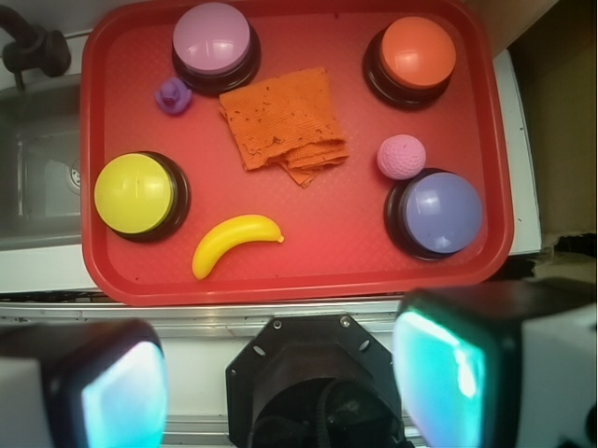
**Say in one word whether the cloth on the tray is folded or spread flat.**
Folded

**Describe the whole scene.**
A red tray sits on a counter beside a sink, holding four dome buttons in purple, orange, yellow and blue-violet. Also on the tray are an orange cloth, a yellow banana, a pink textured ball and a small purple object. Parts of the gripper, with glowing blue-green areas, show along the bottom.

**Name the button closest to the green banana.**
The banana is yellow, not green; the yellow button.

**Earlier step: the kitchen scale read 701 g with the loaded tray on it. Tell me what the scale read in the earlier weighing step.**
The scale read 701 g.

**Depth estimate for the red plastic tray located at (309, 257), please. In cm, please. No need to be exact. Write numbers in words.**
thirty centimetres

